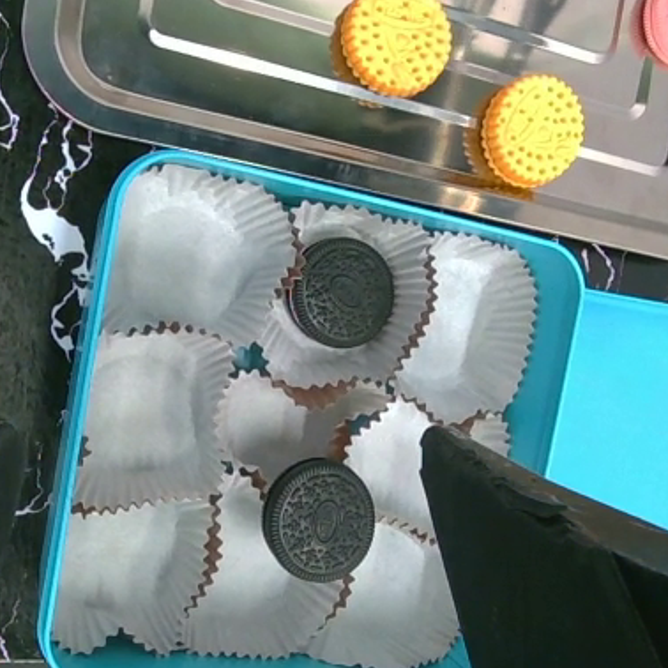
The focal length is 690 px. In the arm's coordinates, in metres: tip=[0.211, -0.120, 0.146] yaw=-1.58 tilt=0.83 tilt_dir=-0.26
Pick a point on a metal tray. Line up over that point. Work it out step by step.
Metal tray: pixel (174, 32)
Where the gripper would land: (143, 379)
Offset right in the image ~ 0.012 m
Offset up in the image ~ 0.138 m
Image right, in the arm's axes = (cos(yaw), sin(yaw)) = (cos(-1.58), sin(-1.58)) = (-0.009, -1.000)
Image up, in the arm's axes = (-sin(yaw), cos(yaw)) = (1.000, -0.009)
Move = offset right * image right + offset up * image up = 0.012 * (-0.009, -1.000) + 0.138 * (1.000, -0.009) = (0.138, -0.013) m
Goal = tip + move = (0.211, -0.120) + (0.138, -0.013) = (0.349, -0.133) m
Length of the move = sqrt(0.138**2 + (-0.013)**2) = 0.139 m
Lined up to begin with (within 0.02 m)? 0.139 >= 0.02, so no
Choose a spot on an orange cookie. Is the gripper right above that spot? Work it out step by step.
Orange cookie: pixel (394, 27)
Where the gripper would land: (143, 379)
Offset right in the image ~ 0.102 m
Offset up in the image ~ 0.145 m
Image right, in the arm's axes = (cos(yaw), sin(yaw)) = (cos(-1.58), sin(-1.58)) = (-0.009, -1.000)
Image up, in the arm's axes = (-sin(yaw), cos(yaw)) = (1.000, -0.009)
Move = offset right * image right + offset up * image up = 0.102 * (-0.009, -1.000) + 0.145 * (1.000, -0.009) = (0.144, -0.103) m
Goal = tip + move = (0.211, -0.120) + (0.144, -0.103) = (0.355, -0.223) m
Length of the move = sqrt(0.144**2 + (-0.103)**2) = 0.177 m
Lined up (within 0.02 m)? 0.177 >= 0.02, so no
